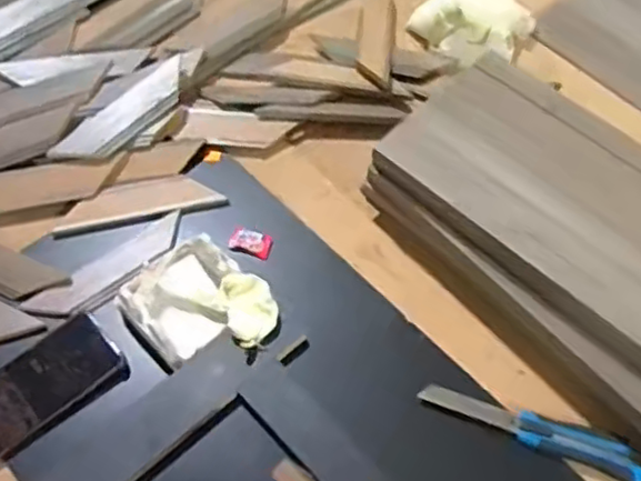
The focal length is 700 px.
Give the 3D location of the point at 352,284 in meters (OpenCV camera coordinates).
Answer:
(0.035, 0.048, 0.745)

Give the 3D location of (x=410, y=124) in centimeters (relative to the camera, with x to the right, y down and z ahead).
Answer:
(9.1, -11.6, 70.5)

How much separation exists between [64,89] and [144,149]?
120mm

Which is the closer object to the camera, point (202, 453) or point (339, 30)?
point (202, 453)

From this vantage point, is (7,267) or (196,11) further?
(196,11)

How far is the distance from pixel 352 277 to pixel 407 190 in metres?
0.118

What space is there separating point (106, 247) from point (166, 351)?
0.150m

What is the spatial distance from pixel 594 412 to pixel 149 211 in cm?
50.4

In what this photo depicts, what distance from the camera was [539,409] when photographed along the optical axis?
0.668 metres

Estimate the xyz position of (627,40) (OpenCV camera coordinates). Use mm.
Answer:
(398, -259, 909)

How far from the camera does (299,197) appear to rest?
0.809 metres

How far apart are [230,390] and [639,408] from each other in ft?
1.244

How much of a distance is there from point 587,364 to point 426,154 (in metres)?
0.250

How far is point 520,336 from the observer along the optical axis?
0.690 meters

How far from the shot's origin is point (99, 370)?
26.38 inches

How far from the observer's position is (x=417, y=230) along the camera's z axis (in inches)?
28.09

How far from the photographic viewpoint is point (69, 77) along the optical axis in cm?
82.5

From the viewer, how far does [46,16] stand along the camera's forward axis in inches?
33.96

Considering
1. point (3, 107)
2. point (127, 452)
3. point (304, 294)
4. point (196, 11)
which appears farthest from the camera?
point (196, 11)

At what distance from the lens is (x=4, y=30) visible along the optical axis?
0.843 m

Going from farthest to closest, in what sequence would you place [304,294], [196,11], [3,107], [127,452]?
1. [196,11]
2. [3,107]
3. [304,294]
4. [127,452]

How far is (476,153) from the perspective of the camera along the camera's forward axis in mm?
678

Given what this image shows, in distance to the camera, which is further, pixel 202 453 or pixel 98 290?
pixel 98 290
